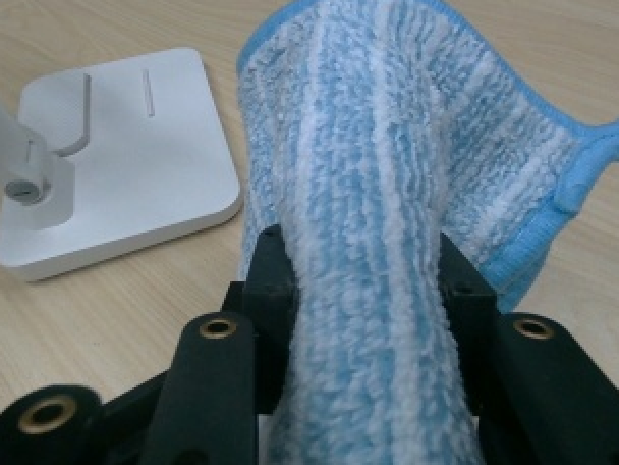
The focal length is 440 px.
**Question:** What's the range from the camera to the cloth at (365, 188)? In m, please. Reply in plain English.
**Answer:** Relative to the camera, the cloth at (365, 188) sits at a depth of 0.081m.

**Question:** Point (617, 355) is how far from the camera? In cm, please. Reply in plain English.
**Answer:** The estimated depth of point (617, 355) from the camera is 16.9cm.

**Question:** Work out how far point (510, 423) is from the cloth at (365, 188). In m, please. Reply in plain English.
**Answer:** The direct distance between point (510, 423) and the cloth at (365, 188) works out to 0.044m.

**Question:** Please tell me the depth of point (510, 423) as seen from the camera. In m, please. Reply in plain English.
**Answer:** The distance from the camera to point (510, 423) is 0.062m.

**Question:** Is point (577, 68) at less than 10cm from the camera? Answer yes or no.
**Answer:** no

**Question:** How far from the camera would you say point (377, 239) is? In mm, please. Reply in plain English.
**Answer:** The distance between the lens and point (377, 239) is 76mm.

